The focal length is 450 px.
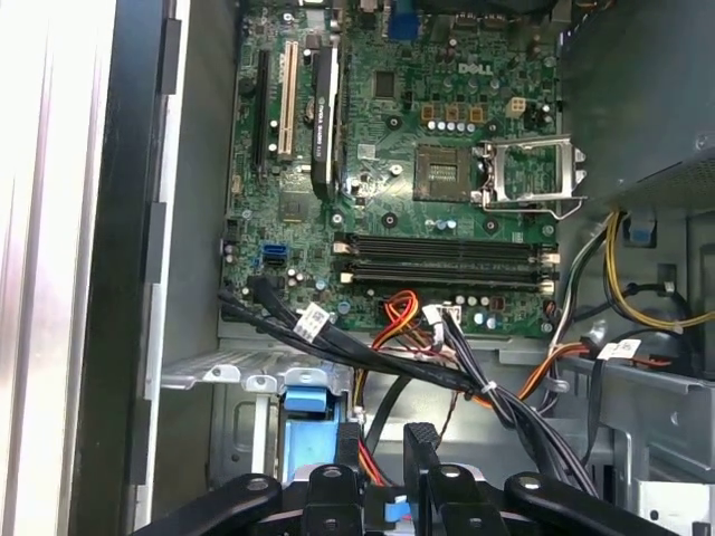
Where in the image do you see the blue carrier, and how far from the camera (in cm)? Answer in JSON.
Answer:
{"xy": [307, 410], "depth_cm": 17.7}

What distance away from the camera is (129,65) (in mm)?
172

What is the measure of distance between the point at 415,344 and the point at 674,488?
0.14 metres

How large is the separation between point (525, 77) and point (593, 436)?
0.26 m

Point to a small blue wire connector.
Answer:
[391, 510]

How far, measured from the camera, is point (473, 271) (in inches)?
12.38

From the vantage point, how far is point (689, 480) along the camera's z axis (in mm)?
191

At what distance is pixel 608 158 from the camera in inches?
11.03

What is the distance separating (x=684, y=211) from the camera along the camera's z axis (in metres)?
0.31

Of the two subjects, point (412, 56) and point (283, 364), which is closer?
point (283, 364)

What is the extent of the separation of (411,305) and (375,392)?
103 millimetres

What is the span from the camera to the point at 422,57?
0.34 meters

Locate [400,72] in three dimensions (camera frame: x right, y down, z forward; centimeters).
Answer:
(3.5, -15.4, 33.9)

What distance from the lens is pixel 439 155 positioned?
332 millimetres

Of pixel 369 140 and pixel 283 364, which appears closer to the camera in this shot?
pixel 283 364

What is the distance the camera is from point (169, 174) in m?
0.18

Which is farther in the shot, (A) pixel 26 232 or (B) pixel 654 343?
(A) pixel 26 232

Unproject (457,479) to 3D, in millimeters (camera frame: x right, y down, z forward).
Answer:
(26, 52, 110)

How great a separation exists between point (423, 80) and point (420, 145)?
0.171 ft
